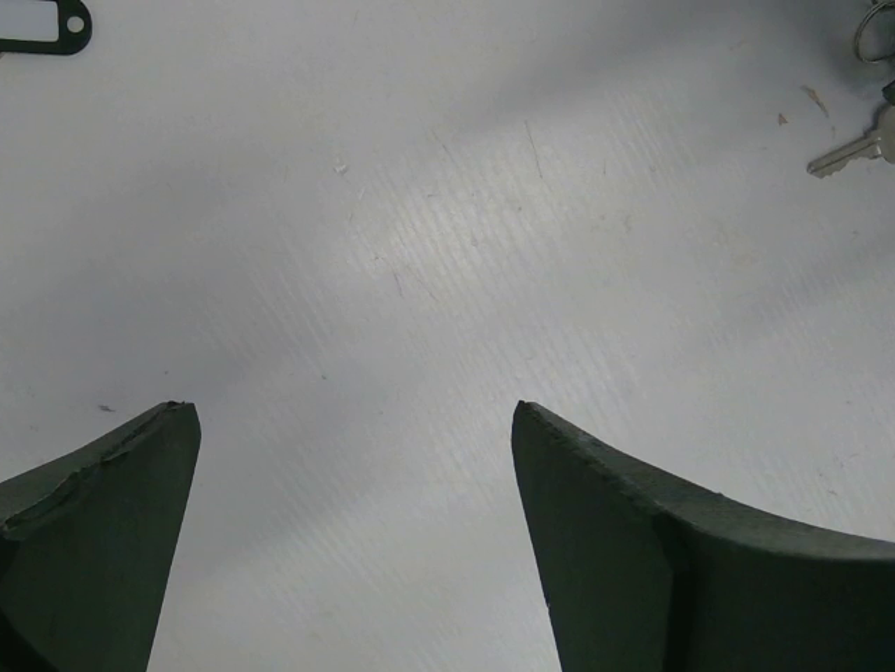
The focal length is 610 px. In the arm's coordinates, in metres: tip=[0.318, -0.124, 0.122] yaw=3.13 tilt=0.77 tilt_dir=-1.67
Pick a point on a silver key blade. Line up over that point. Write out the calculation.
Silver key blade: pixel (825, 167)
Spot straight below the gripper: (335, 359)
Gap right in the picture ≈ 0.209 m
Gap up in the picture ≈ 0.081 m
Picture right, in the arm's axes = (cos(yaw), sin(yaw)) = (cos(3.13), sin(3.13)) = (-1.000, 0.012)
Picture up, in the arm's axes = (-sin(yaw), cos(yaw)) = (-0.012, -1.000)
Move = gap right · picture right + gap up · picture up = 0.209 · (-1.000, 0.012) + 0.081 · (-0.012, -1.000) = (-0.210, -0.078) m
Goal = tip + move = (0.318, -0.124) + (-0.210, -0.078) = (0.108, -0.202) m
Distance to move = √((-0.210)² + (-0.078)²) = 0.224 m
Already lined up (within 0.02 m)? 0.224 ≥ 0.02, so no
